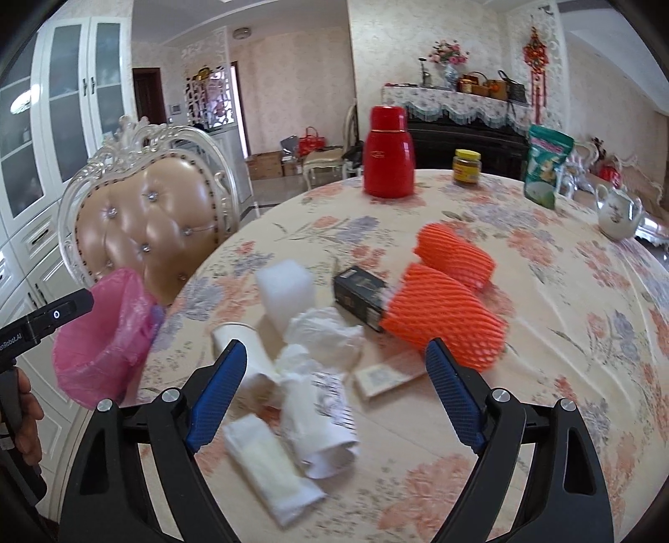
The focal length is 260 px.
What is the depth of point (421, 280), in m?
0.246
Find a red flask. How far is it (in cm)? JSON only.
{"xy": [389, 153], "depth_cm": 56.1}
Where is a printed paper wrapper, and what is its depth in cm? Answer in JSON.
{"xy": [330, 414], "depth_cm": 16.5}
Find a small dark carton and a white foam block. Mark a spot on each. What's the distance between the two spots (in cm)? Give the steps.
Small dark carton: at (360, 297), depth ≈ 28.8 cm
White foam block: at (287, 288), depth ≈ 26.7 cm
Gap across the image ≈ 7.9 cm
Depth gap = 28.8 − 26.7 = 2.1 cm
Total distance = √(gap across the image² + depth gap²) = √(7.9² + 2.1²) = 8.2 cm
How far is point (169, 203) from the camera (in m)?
0.512
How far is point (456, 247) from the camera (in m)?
0.319
